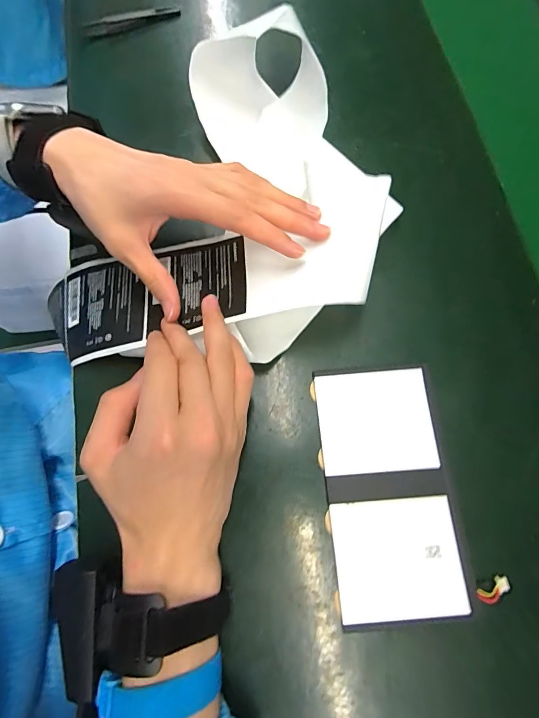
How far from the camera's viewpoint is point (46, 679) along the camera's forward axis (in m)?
0.291

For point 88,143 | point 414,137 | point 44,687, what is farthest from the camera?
point 414,137

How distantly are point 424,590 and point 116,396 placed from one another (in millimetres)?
234

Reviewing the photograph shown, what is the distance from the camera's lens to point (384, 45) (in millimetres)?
391

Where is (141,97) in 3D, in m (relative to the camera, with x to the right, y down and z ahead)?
(-0.136, -0.278, 0.395)

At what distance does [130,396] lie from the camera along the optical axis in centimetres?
22.5

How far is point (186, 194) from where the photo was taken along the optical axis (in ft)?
0.758

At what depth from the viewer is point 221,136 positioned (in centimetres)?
36.0

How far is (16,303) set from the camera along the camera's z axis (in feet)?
1.501

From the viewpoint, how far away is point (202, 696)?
0.198 m

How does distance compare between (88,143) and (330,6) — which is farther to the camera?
(330,6)

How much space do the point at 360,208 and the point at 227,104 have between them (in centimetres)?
19.2

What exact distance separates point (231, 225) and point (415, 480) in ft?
0.706

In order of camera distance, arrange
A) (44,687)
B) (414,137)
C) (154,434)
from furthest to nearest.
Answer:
(414,137) → (44,687) → (154,434)

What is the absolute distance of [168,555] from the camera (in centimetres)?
20.9

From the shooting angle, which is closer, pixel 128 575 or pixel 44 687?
pixel 128 575

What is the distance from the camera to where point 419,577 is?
9.78 inches

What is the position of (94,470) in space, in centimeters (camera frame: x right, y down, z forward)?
(-9.8, 6.2, 20.8)

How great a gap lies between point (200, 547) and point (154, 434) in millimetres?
81

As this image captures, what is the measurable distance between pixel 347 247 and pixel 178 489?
194mm

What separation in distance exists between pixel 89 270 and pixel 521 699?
1.407ft

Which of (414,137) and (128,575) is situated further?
(414,137)

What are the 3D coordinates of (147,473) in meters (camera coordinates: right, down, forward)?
(-0.064, 0.060, 0.196)
